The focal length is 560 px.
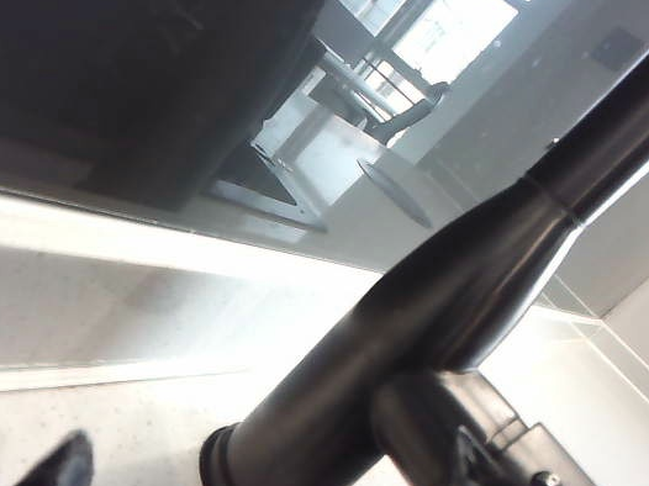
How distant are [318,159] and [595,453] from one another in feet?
1.67

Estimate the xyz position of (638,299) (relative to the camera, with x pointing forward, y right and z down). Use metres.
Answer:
(1.115, 0.620, 0.111)

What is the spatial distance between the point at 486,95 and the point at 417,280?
0.518 feet

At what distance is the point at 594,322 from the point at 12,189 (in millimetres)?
1141

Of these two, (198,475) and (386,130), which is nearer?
(198,475)

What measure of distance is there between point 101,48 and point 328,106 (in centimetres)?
9.5

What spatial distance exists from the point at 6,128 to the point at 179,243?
0.06 metres

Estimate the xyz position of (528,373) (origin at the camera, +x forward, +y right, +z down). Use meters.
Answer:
(0.653, 0.236, 0.150)

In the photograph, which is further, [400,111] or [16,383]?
[400,111]

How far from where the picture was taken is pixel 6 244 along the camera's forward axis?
0.14m

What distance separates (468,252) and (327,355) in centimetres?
5.6

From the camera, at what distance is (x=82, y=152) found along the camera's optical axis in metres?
0.16

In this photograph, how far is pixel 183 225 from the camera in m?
0.20

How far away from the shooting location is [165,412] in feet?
0.67

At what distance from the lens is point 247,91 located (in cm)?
18.4

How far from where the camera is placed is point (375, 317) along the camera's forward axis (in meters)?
0.17

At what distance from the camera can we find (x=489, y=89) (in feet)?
0.93

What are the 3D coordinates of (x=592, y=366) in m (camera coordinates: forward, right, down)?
(1.008, 0.478, 0.221)

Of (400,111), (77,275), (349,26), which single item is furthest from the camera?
(400,111)

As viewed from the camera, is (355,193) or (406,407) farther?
(355,193)

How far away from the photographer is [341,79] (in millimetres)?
212

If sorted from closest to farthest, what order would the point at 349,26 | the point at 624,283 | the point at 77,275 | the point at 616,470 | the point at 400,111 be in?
the point at 77,275 → the point at 349,26 → the point at 400,111 → the point at 616,470 → the point at 624,283

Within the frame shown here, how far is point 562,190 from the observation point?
15.9cm
